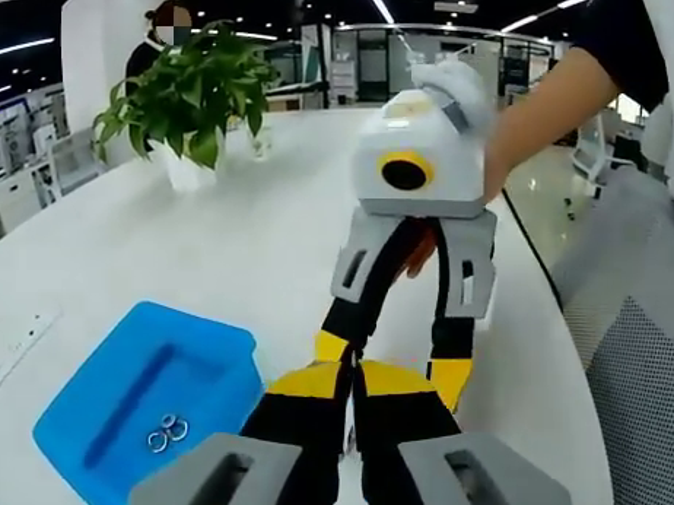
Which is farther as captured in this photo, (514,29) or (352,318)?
(514,29)

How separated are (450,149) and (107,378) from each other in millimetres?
286

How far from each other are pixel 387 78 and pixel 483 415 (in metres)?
5.906

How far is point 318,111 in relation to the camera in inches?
59.14

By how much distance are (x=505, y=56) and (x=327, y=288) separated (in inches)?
249.46

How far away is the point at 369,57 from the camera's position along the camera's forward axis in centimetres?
480.7

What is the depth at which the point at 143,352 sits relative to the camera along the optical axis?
222 mm

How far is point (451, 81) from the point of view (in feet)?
0.429

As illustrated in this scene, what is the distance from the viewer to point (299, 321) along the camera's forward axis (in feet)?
0.930

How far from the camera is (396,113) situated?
0.139 meters

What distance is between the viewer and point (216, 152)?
0.503 meters

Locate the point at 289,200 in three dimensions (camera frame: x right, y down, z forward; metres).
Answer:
(-0.081, -0.088, 0.516)

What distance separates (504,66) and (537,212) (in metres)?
4.246

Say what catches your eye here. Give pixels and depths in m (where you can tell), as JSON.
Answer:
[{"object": "potted plant", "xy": [188, 104]}, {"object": "mesh chair", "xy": [670, 369]}, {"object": "container", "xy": [108, 381], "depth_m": 0.181}]

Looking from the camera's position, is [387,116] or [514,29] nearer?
[387,116]

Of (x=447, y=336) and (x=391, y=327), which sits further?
(x=391, y=327)

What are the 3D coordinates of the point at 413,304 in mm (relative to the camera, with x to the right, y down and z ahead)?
(74, 52, 293)

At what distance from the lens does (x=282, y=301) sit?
12.10 inches
